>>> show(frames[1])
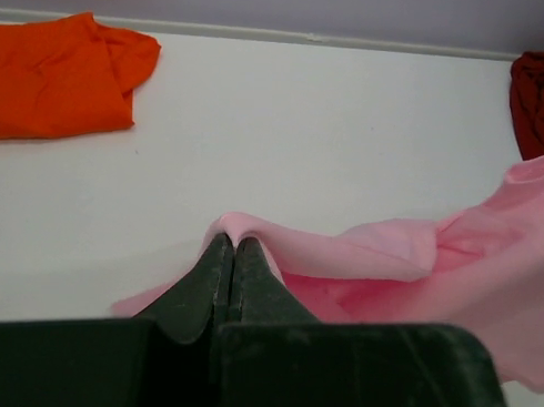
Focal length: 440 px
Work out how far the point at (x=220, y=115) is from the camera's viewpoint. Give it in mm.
630 millimetres
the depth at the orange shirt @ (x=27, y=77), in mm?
548 millimetres
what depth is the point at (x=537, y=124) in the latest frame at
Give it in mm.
778 millimetres
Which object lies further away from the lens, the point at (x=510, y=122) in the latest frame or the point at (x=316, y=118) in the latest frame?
The point at (x=510, y=122) in the latest frame
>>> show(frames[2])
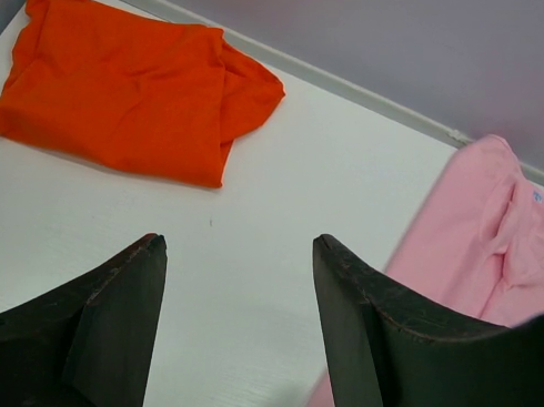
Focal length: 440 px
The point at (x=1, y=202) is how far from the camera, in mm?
386 millimetres
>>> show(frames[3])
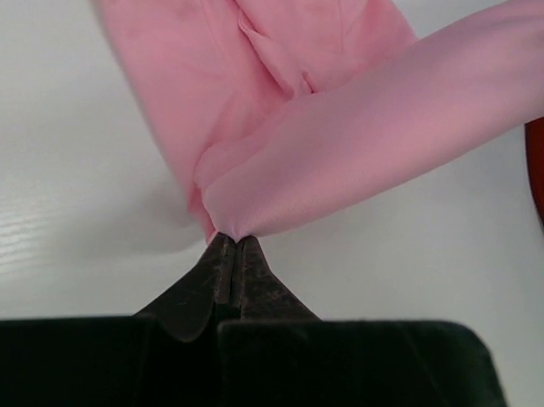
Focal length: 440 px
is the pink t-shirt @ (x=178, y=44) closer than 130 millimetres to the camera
No
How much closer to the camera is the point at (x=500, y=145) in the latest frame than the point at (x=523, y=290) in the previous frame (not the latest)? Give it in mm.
125 millimetres
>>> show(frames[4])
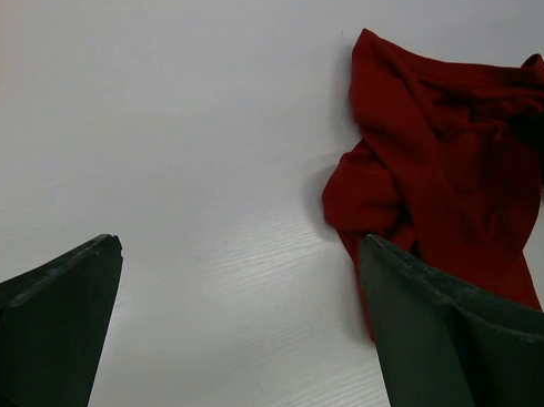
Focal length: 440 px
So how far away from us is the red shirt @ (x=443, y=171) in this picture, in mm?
411 millimetres
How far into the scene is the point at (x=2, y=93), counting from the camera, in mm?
348 millimetres
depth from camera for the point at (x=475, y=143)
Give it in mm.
449 millimetres
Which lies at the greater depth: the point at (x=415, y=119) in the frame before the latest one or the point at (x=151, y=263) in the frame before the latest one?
The point at (x=151, y=263) in the frame before the latest one
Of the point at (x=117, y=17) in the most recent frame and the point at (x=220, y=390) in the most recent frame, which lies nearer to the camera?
The point at (x=220, y=390) in the most recent frame
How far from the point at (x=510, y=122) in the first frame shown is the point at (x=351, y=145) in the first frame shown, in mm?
340 millimetres
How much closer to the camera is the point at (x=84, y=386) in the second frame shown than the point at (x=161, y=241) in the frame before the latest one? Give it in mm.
215 millimetres
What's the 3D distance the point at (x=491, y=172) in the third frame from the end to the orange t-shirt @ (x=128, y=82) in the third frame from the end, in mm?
503 millimetres
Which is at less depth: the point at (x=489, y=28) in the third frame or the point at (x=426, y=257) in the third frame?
The point at (x=489, y=28) in the third frame
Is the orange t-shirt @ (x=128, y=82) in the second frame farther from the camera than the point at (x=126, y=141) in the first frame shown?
No
